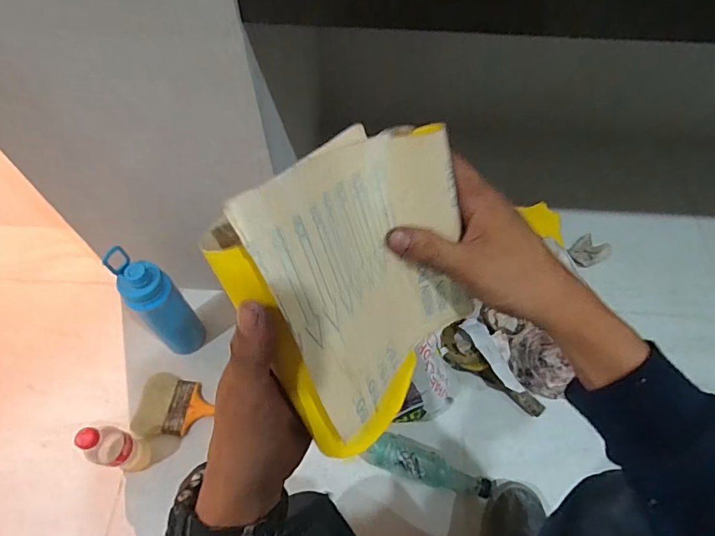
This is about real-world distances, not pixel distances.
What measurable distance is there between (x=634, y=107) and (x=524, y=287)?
1.149m

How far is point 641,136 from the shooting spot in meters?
1.198

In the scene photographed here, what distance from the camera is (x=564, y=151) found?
1349 mm

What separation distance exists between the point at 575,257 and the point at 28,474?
3.818ft

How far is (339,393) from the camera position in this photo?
0.251 metres

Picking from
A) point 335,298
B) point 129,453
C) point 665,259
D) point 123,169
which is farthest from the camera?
point 665,259

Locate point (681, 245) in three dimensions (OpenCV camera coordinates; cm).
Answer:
(76.1, -5.4, 104.0)

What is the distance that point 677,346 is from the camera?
98.3 centimetres

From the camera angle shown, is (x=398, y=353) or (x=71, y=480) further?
(x=71, y=480)

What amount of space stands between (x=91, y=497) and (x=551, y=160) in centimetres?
143.6

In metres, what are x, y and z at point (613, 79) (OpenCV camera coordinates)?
(0.660, -0.486, 1.143)

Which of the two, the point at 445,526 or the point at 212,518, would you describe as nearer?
the point at 212,518

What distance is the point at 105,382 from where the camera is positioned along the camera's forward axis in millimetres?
875

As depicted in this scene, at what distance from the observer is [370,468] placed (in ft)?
2.663

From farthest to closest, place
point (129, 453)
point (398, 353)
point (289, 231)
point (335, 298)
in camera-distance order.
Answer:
point (129, 453)
point (398, 353)
point (335, 298)
point (289, 231)

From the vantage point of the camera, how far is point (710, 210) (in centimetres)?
115.4

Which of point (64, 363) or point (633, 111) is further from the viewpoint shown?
point (633, 111)

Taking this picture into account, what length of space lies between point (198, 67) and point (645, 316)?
1.029 meters

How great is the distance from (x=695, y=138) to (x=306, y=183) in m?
1.243

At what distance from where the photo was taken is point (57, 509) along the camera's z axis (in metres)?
0.760

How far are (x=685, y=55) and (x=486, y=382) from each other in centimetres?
88.2

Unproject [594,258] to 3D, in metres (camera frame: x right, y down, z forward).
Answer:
(0.532, -0.022, 0.993)

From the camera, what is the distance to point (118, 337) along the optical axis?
3.026 ft
